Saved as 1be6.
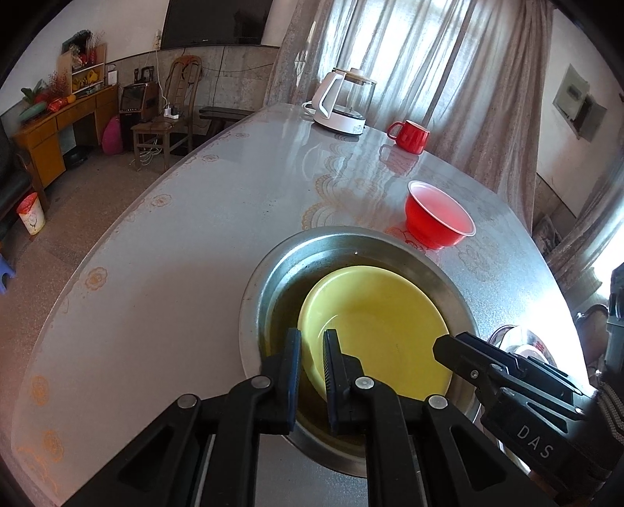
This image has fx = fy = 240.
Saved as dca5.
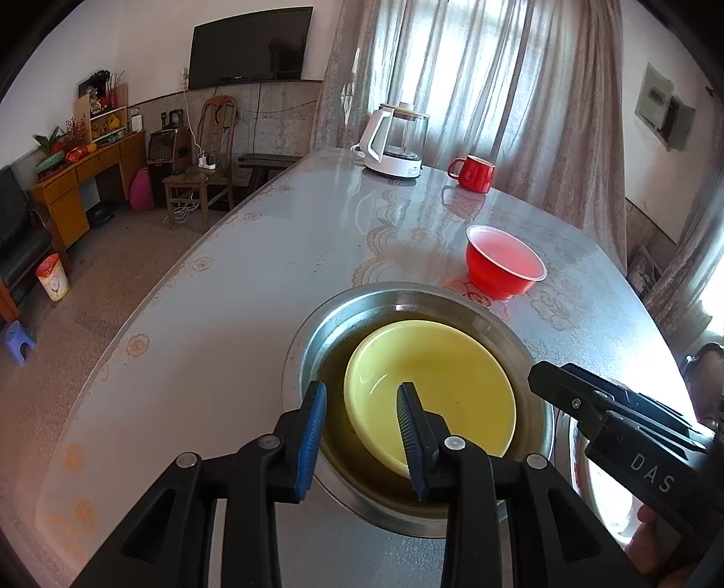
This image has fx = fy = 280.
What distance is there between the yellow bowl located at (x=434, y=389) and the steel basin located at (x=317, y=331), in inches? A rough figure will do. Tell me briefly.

Straight line: 4 inches.

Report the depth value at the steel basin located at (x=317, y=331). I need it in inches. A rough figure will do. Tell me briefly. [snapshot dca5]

The steel basin located at (x=317, y=331) sits about 7 inches away.

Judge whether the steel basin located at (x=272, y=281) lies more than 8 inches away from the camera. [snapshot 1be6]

No.

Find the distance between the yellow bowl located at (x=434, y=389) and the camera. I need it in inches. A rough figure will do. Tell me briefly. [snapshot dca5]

8 inches, roughly.

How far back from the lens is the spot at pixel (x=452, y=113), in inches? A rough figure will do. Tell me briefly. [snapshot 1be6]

It's about 49 inches away.

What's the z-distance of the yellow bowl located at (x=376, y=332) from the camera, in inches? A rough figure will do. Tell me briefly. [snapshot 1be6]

I'd say 7 inches.

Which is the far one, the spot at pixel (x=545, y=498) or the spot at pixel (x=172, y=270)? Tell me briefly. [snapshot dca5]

The spot at pixel (x=172, y=270), by depth.

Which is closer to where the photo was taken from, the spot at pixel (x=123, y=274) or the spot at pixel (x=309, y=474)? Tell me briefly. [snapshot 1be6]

The spot at pixel (x=309, y=474) is closest.

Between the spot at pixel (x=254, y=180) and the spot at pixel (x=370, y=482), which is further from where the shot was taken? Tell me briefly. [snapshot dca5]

I think the spot at pixel (x=254, y=180).

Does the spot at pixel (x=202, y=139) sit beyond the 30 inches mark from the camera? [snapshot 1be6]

Yes.

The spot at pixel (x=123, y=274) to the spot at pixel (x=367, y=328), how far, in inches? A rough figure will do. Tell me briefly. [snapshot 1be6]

It's about 8 inches.

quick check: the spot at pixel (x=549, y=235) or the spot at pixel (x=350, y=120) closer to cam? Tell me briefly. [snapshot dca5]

Pretty sure it's the spot at pixel (x=549, y=235).

